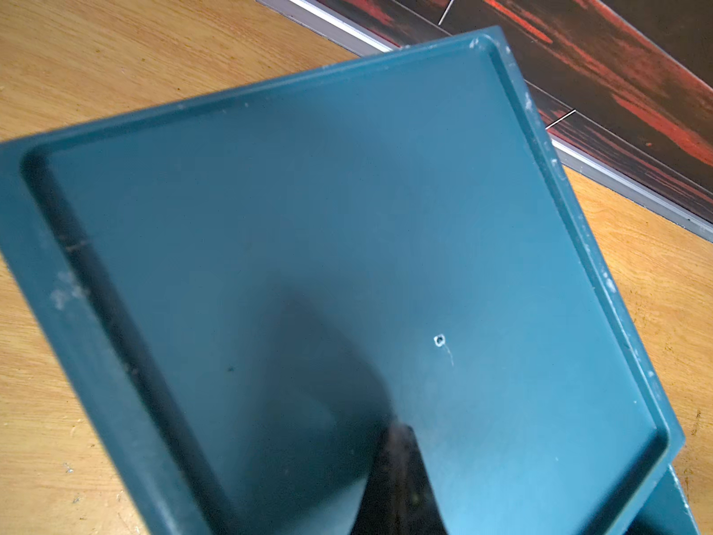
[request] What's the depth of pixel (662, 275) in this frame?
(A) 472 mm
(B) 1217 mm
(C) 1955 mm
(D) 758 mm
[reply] (A)
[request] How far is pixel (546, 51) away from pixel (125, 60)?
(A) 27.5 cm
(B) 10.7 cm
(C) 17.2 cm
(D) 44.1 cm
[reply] (D)
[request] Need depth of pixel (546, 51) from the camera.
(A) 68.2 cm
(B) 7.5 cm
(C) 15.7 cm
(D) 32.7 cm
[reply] (D)
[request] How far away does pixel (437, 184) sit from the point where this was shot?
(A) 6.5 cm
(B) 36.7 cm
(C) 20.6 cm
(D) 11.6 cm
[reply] (D)
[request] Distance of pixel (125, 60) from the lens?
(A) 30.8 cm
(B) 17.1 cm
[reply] (A)
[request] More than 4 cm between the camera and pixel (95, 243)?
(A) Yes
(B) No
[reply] (A)
